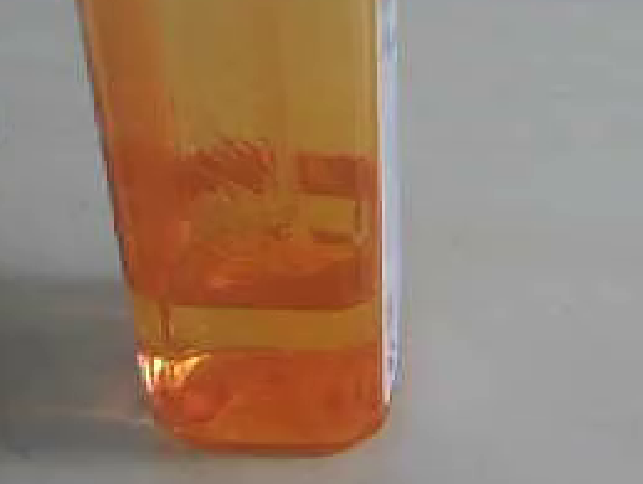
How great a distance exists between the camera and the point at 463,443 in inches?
14.51

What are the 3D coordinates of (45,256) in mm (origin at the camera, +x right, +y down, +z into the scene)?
(-98, 6, 459)

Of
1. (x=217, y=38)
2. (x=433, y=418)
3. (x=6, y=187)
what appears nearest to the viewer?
(x=217, y=38)

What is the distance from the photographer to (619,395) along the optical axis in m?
0.382

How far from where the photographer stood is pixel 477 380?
1.288 feet

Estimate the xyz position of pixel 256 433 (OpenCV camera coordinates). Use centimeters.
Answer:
(-1.9, 5.7, 36.7)

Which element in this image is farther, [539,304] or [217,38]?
[539,304]

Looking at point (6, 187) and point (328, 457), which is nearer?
point (328, 457)

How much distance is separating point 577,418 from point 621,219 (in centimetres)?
12.1

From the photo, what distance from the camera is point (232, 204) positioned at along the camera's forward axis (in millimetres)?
325

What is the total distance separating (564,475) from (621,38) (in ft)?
1.039

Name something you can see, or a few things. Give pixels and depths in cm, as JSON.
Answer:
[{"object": "bottle", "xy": [256, 140], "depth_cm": 31.3}]

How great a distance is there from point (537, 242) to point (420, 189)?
58mm

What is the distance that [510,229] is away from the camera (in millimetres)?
467

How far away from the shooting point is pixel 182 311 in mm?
346

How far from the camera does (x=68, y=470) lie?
1.202ft

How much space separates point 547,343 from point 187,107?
0.160 metres

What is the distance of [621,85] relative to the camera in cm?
56.7
